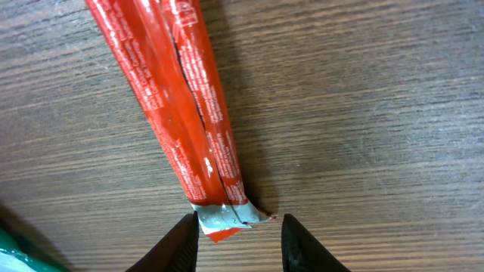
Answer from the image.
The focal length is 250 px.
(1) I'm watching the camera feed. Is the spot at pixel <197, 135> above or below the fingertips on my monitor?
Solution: above
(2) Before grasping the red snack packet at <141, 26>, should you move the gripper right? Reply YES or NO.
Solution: NO
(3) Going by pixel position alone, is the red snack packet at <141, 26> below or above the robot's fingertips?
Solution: above
